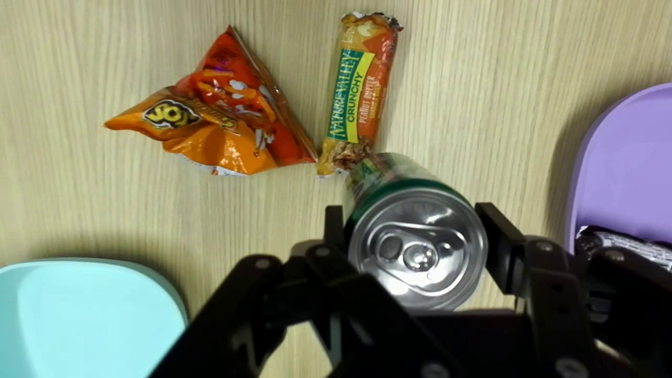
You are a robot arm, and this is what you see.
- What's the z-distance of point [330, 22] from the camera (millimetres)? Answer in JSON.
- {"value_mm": 295}
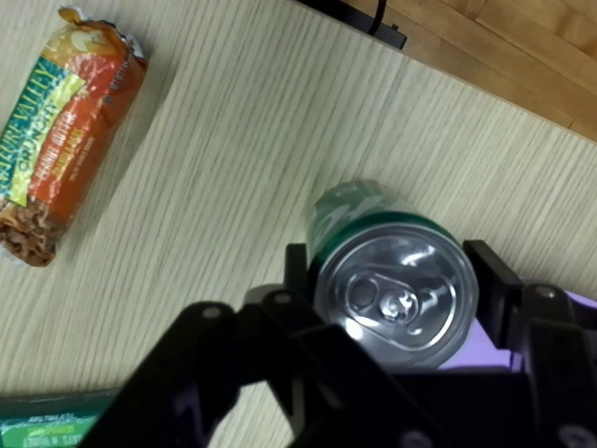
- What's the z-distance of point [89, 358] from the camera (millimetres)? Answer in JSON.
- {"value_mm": 259}
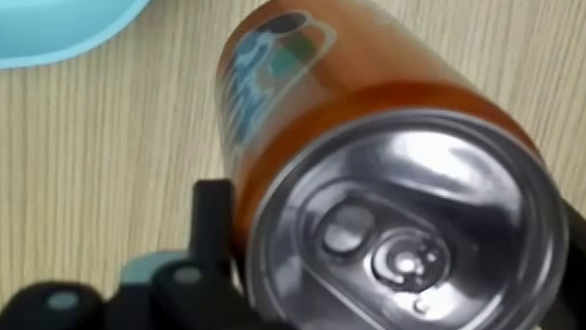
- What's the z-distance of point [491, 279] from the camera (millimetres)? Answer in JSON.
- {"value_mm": 142}
